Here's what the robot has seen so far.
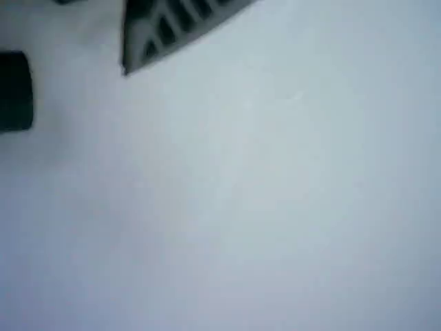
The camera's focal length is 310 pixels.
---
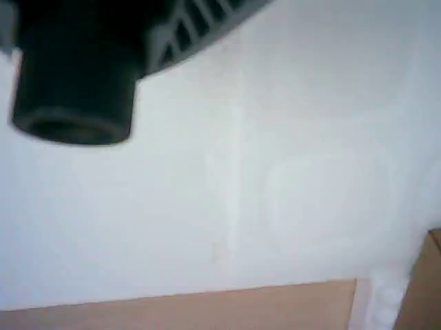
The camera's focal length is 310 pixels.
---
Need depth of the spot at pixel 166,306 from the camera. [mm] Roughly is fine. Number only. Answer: 222
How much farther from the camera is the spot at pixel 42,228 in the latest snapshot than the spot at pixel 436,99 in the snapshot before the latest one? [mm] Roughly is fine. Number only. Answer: 82
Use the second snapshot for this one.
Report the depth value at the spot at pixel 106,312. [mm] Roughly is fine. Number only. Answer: 216
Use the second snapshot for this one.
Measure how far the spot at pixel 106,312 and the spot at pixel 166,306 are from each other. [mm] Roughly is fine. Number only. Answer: 41
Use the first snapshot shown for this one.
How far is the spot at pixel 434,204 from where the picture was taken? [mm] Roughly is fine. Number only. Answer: 160
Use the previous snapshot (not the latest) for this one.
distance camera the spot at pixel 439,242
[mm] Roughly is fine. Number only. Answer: 158
